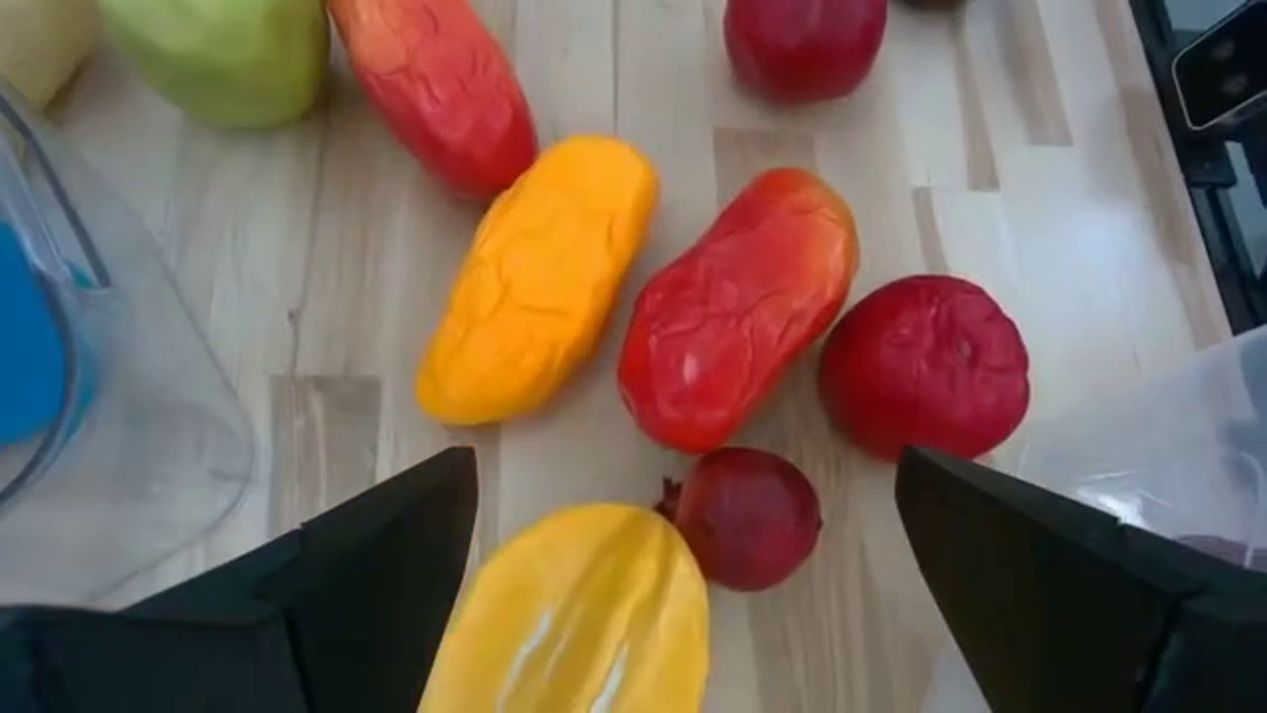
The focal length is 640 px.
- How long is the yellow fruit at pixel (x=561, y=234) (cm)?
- 11.3 cm
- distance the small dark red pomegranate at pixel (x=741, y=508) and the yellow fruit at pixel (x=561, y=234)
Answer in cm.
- 10.8 cm
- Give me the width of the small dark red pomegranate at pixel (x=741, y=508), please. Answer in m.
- 0.045 m
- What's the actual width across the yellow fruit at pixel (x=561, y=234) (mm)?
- 50 mm
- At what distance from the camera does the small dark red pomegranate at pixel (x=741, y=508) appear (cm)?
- 20.6 cm
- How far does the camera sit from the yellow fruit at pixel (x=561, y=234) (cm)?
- 21.6 cm
